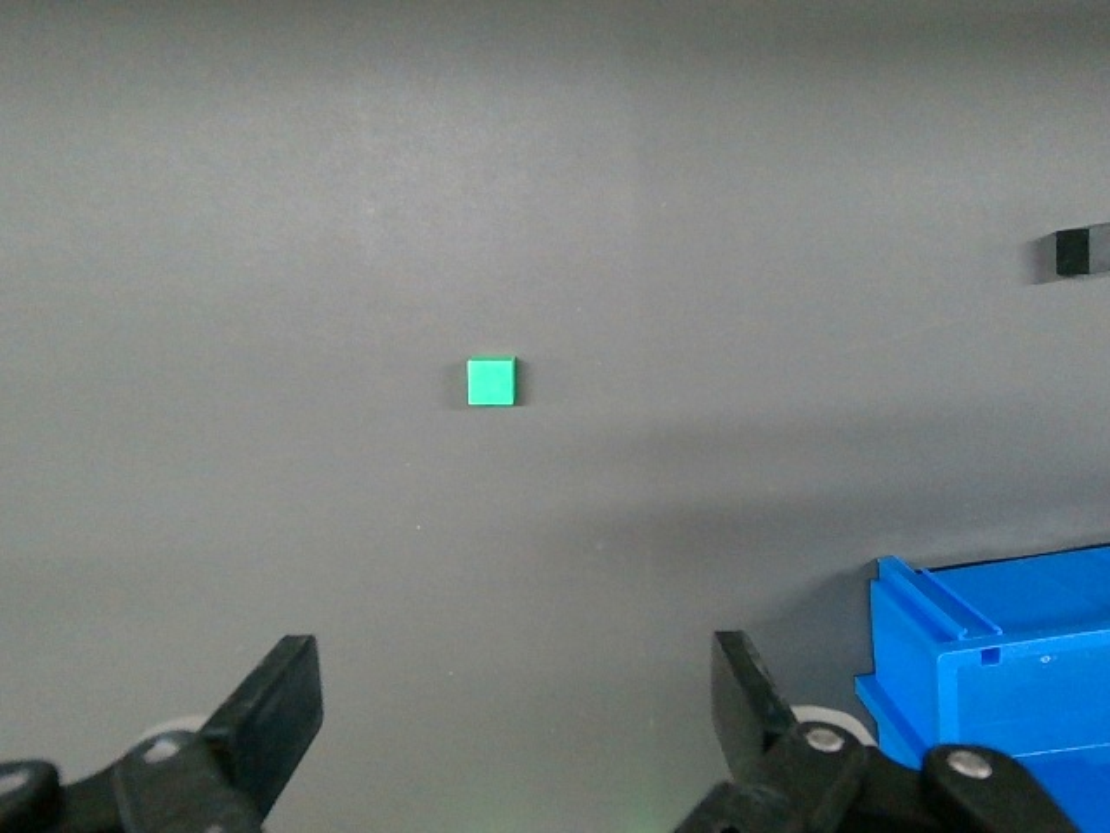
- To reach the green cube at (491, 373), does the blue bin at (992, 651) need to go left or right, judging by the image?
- left
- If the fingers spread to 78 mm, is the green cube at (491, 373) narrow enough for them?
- yes
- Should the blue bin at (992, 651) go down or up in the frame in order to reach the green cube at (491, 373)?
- up
